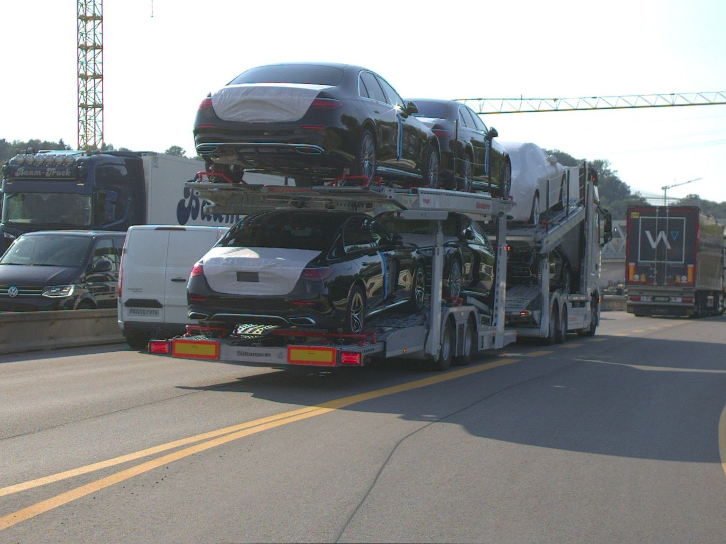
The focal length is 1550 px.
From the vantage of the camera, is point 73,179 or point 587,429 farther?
point 73,179

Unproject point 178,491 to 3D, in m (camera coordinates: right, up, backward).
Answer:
(-1.16, -1.37, -9.78)

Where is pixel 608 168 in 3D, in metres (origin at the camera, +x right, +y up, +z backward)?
(5.38, 2.27, -34.22)

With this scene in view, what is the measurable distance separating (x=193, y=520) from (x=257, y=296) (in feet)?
27.7

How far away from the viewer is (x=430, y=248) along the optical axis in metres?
21.8

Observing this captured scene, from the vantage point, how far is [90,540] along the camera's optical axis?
26.4 feet

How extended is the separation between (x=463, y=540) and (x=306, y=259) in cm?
899

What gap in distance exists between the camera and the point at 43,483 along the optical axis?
9918 millimetres

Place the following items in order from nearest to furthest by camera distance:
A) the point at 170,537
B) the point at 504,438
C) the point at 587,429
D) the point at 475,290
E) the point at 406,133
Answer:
the point at 170,537, the point at 504,438, the point at 587,429, the point at 406,133, the point at 475,290

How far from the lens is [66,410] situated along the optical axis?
14.6 m

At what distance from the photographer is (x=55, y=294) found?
26.8 m

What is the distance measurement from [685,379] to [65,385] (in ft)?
27.4

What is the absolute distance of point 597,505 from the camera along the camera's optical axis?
31.6ft

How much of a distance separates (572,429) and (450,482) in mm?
3786

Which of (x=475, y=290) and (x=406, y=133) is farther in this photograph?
(x=475, y=290)

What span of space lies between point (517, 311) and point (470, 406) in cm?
1097

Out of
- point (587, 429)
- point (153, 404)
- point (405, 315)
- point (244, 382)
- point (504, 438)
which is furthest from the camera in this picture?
point (405, 315)

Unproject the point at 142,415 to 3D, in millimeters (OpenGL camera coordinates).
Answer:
(-2009, -1294, -14133)

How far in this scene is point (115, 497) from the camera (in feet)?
31.3

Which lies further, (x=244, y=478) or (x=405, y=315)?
(x=405, y=315)

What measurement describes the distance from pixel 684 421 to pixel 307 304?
4.32 m

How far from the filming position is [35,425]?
13108mm

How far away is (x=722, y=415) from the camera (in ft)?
50.8
